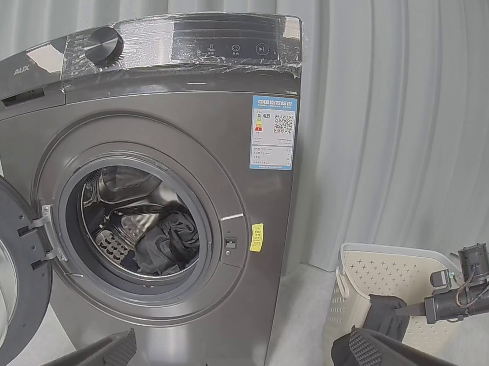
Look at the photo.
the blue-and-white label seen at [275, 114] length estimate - 11.0 cm
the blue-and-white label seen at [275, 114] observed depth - 31.8 cm
